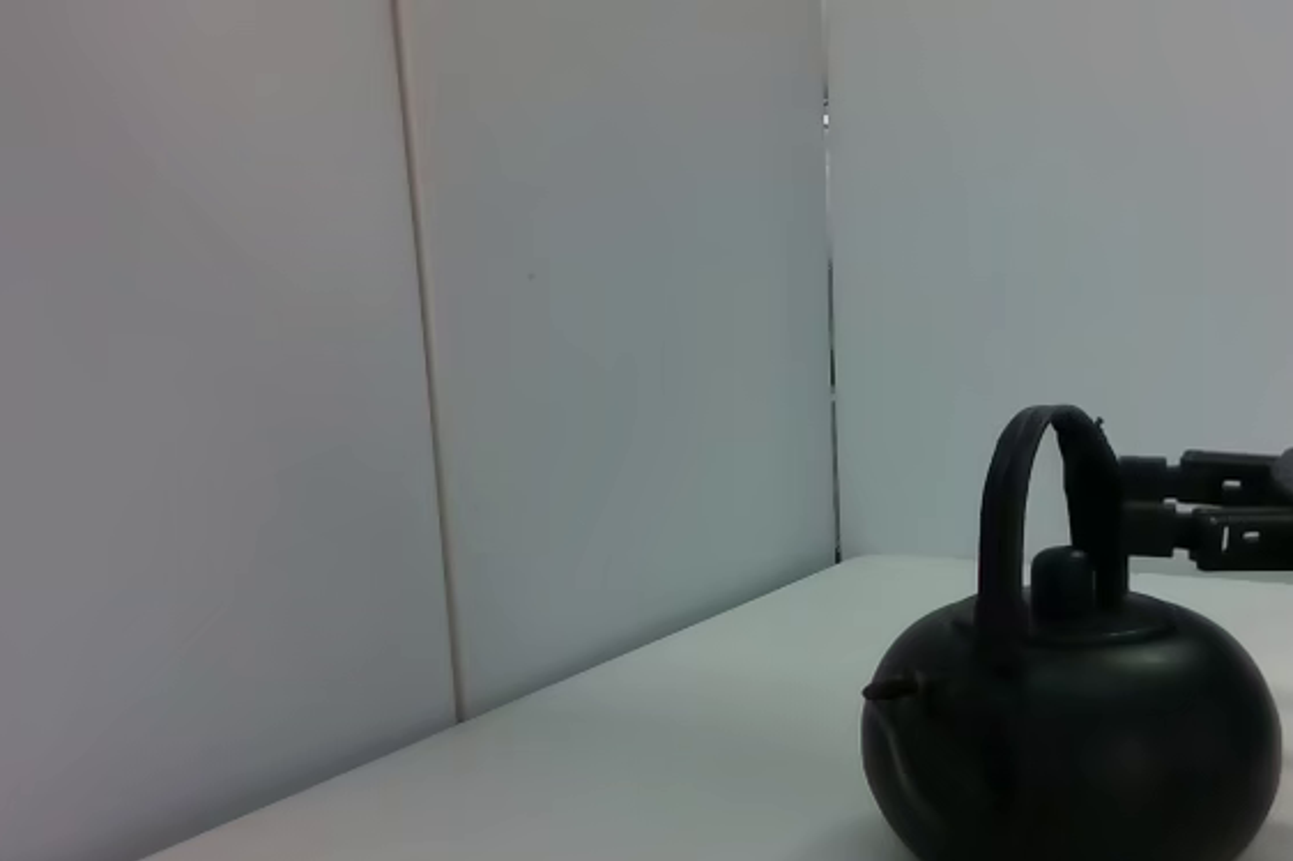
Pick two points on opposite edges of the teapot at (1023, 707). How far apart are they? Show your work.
Physical size ≈ 11.8 cm
Opposite edges: (878, 803), (1178, 606)
Size in the image = √((1178 - 878)² + (803 - 606)²) = 359 px
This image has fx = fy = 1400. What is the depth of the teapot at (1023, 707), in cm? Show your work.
Distance from the camera = focal length × physical size / size in the image = 1400 × 11.8 / 359 = 46.0 cm
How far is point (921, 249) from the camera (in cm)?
94.0
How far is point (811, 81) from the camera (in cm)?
92.4
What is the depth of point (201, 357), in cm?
54.5
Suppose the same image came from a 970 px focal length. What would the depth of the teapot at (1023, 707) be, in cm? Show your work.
Distance from the camera = focal length × physical size / size in the image = 970 × 11.8 / 359 = 31.9 cm
